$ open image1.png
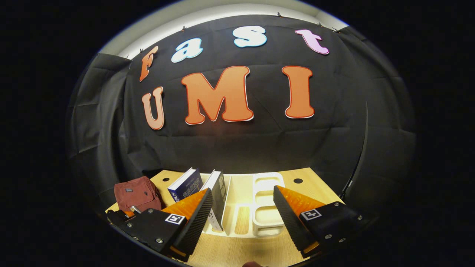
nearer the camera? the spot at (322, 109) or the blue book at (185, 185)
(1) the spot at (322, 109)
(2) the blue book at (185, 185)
(2) the blue book at (185, 185)
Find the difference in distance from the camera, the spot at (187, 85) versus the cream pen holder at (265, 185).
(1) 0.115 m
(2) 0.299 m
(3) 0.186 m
(3) 0.186 m
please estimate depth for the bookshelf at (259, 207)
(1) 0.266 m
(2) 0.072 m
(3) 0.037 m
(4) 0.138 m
(1) 0.266 m
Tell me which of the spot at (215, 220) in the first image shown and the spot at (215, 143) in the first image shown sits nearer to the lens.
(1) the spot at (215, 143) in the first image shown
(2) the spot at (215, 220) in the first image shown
(2) the spot at (215, 220) in the first image shown
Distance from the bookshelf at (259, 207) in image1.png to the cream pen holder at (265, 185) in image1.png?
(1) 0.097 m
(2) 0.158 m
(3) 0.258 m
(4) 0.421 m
(1) 0.097 m
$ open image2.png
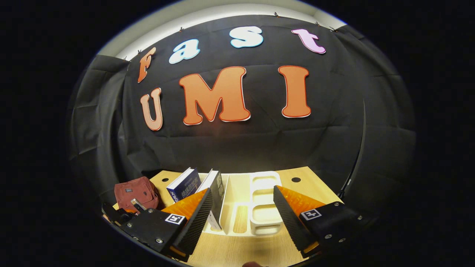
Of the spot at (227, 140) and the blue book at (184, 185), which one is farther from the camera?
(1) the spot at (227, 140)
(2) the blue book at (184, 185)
(1) the spot at (227, 140)
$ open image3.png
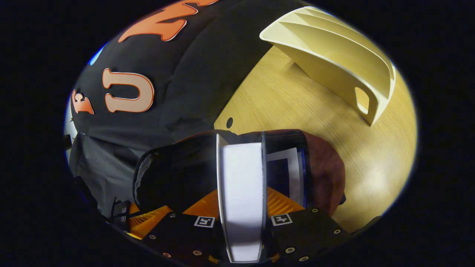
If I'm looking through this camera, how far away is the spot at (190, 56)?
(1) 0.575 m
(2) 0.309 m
(2) 0.309 m
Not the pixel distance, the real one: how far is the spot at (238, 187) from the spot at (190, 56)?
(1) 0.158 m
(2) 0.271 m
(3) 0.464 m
(3) 0.464 m
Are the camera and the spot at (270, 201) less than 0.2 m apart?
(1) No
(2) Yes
(2) Yes
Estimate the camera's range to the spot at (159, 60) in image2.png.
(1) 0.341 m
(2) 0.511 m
(2) 0.511 m
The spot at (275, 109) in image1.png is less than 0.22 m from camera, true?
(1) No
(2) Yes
(1) No
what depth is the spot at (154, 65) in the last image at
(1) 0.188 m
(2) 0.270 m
(2) 0.270 m
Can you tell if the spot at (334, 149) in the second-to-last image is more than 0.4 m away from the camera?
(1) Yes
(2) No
(1) Yes
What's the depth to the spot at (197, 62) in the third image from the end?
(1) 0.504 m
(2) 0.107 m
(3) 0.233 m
(1) 0.504 m
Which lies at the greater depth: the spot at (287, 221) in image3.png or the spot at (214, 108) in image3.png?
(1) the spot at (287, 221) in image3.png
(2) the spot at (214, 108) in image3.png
(2) the spot at (214, 108) in image3.png
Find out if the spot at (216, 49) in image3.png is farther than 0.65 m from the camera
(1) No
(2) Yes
(1) No
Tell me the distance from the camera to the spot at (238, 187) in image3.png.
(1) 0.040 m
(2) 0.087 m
(2) 0.087 m
